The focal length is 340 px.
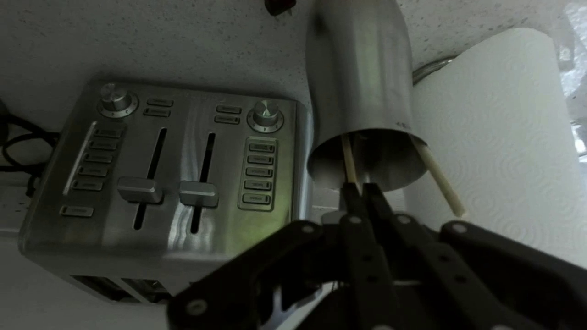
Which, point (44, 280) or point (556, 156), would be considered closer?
point (556, 156)

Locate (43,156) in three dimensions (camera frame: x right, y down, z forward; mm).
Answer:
(-355, -14, 476)

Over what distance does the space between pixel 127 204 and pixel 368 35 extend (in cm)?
23.7

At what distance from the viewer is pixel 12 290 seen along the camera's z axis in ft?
1.587

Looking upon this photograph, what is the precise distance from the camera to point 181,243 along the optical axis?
27.8 cm

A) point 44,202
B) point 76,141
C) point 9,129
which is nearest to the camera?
point 44,202

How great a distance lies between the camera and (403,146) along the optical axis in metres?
0.236

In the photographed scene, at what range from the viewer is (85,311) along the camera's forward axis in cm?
48.4

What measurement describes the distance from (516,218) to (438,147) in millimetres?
83

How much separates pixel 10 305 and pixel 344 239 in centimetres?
58.0

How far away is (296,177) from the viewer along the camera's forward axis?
1.052ft

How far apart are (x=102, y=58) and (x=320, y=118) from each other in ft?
0.831

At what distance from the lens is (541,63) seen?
295 millimetres

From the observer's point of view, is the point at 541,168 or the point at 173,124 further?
the point at 173,124

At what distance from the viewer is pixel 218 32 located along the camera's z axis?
0.314 meters

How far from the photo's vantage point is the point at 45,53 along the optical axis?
1.113 feet

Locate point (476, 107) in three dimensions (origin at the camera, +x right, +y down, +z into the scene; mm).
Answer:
(157, -51, 292)

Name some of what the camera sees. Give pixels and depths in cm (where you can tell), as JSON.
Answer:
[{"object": "tall brushed-steel cup", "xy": [362, 91], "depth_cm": 22.1}, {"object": "slim tan wooden stick", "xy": [348, 158]}]
